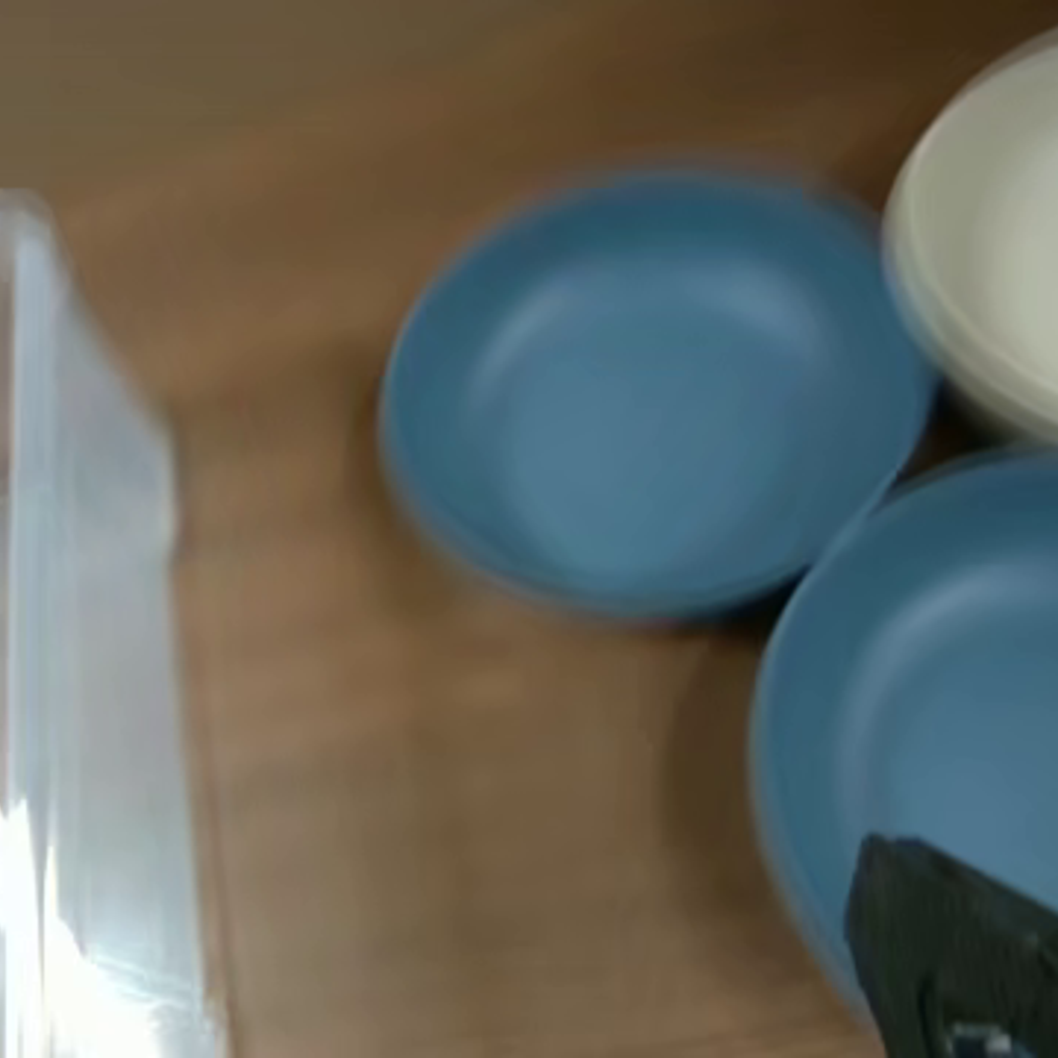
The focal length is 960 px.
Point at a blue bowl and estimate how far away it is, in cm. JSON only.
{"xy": [656, 392], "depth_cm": 39.1}
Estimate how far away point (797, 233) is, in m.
0.38
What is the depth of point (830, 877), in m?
0.28
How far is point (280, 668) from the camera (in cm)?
39.2
